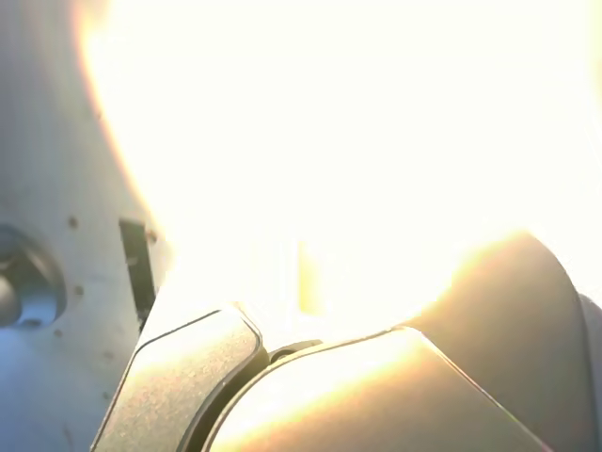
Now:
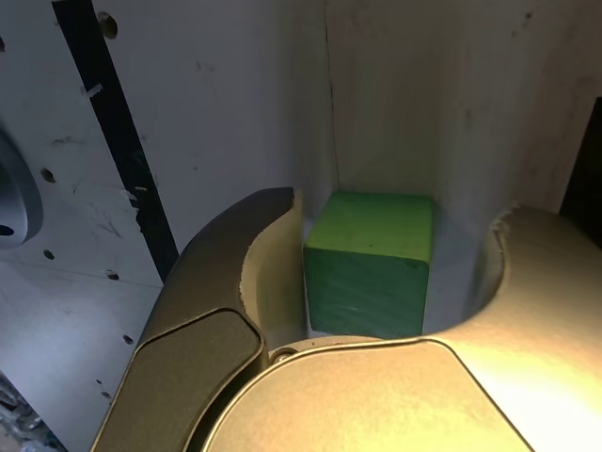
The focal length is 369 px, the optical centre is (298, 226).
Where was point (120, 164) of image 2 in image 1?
[136, 297]
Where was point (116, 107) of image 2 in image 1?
[142, 271]
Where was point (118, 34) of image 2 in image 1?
[155, 242]
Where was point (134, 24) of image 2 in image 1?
[166, 241]
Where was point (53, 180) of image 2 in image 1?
[81, 293]
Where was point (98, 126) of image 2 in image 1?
[127, 276]
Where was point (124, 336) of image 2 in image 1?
[103, 393]
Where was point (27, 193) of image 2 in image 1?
[60, 299]
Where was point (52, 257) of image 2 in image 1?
[60, 336]
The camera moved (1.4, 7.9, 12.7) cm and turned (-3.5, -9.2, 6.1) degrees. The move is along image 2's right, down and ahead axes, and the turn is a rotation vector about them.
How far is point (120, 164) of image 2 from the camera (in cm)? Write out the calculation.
In image 1: (136, 297)
Lens distortion: small
With the camera's turn undone = (136, 297) rotated by (3.5, 9.2, -6.1) degrees = (210, 283)
Parallax in y = 283 - 164 = 119 px
Pixels from centre = 283 - 226 = 57 px
Depth = (focal length · move down - pixels from centre · move ahead) / parallax = (369 · 7.9 - 57 · 12.7) / 119 = (2915.1 - 723.9) / 119 = 2191.2 / 119 = 18.4 cm
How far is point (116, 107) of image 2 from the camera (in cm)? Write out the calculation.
In image 1: (142, 271)
Lens distortion: small
With the camera's turn undone = (142, 271) rotated by (3.5, 9.2, -6.1) degrees = (213, 259)
Parallax in y = 259 - 107 = 152 px
Pixels from centre = 259 - 226 = 33 px
Depth = (focal length · move down - pixels from centre · move ahead) / parallax = (369 · 7.9 - 33 · 12.7) / 152 = (2915.1 - 419.1) / 152 = 2496 / 152 = 16.4 cm
